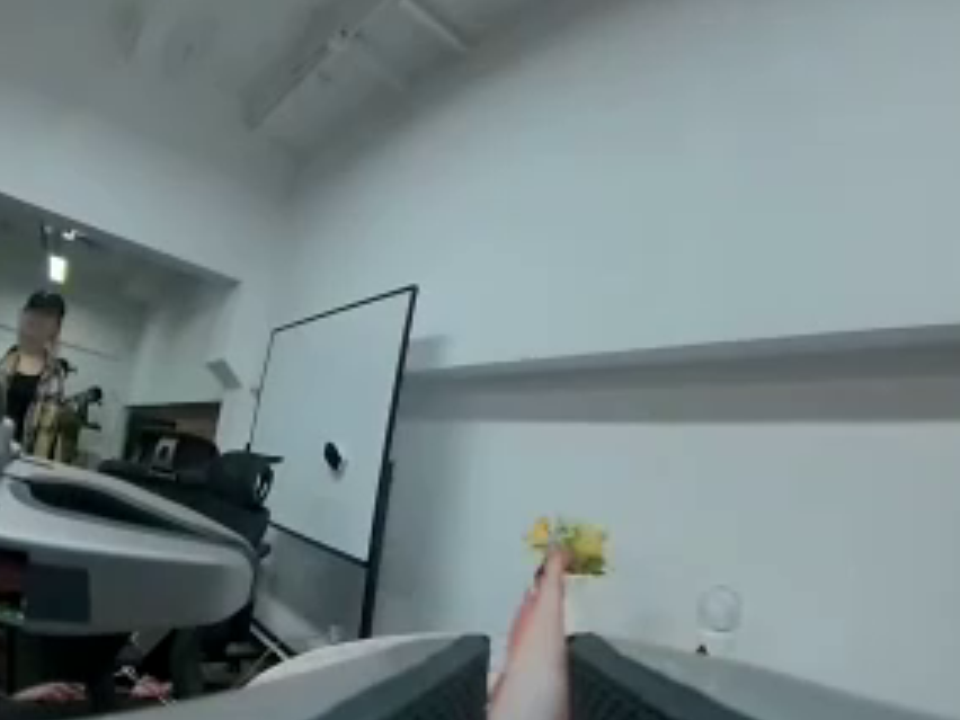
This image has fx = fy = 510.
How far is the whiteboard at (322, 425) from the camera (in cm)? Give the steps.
Real span ≈ 90.2 cm
Endpoints: (304, 534), (343, 308)
Span in the image = √((343 − 304)² + (534 − 308)²) = 229 px
Depth = focal length × real span ÷ span in the image = 510 × 90.2 ÷ 229 = 200.9 cm
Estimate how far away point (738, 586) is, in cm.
110.7
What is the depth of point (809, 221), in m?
1.052
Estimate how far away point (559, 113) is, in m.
1.697
